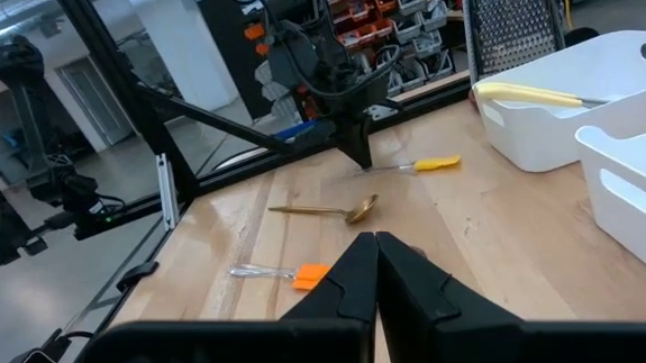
The camera sees the surface at [149, 103] at a depth of 68cm.
The surface at [318, 78] lies at roughly 47cm from the camera.
Taking depth into account, the surface at [318, 78] and the surface at [361, 9] are 185cm apart.
The estimated depth of the surface at [21, 320] from the camera is 253cm.
